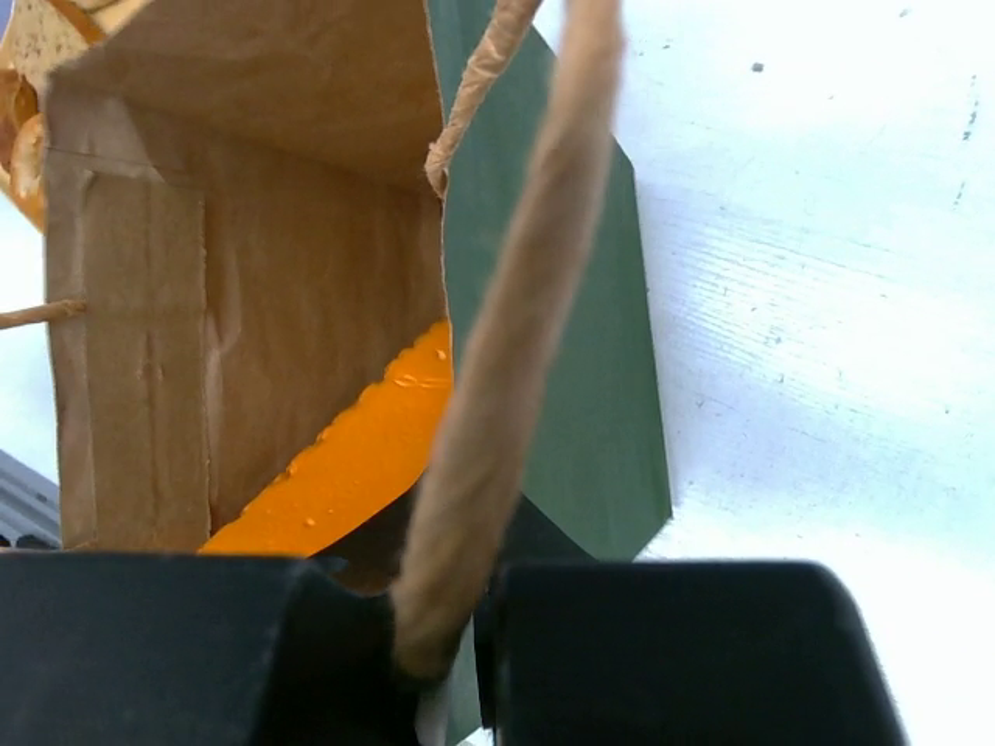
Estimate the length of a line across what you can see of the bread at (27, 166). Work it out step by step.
Physical span ~ 8.7 cm
Opposite edges: (27, 122), (27, 215)
Span in pixels = 215 - 122 = 93 px
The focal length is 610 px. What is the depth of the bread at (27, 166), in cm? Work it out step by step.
Depth = focal length * physical span / span in pixels = 610 * 8.7 / 93 = 57.1 cm
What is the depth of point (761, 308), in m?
0.355
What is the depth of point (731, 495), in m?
0.364
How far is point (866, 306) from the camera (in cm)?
33.4
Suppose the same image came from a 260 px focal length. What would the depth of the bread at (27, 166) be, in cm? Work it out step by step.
Depth = focal length * physical span / span in pixels = 260 * 8.7 / 93 = 24.3 cm
